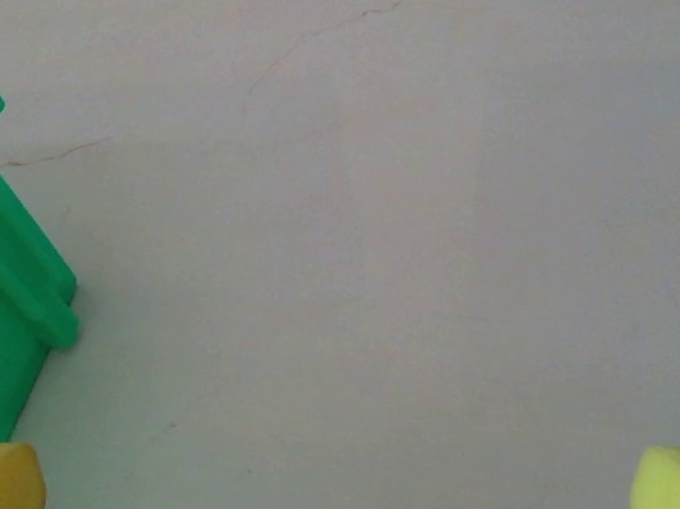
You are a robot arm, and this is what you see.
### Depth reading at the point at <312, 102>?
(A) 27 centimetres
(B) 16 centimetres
A

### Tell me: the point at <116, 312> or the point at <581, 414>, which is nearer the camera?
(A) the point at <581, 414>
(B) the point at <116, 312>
A

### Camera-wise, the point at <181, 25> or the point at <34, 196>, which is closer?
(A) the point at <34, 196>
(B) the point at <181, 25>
A

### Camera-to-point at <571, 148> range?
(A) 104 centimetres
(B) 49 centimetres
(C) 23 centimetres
C

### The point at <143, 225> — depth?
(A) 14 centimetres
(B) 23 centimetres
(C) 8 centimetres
B

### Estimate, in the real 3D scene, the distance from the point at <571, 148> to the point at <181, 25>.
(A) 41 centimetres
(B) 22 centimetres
B

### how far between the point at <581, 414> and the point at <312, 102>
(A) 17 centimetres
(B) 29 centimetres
A

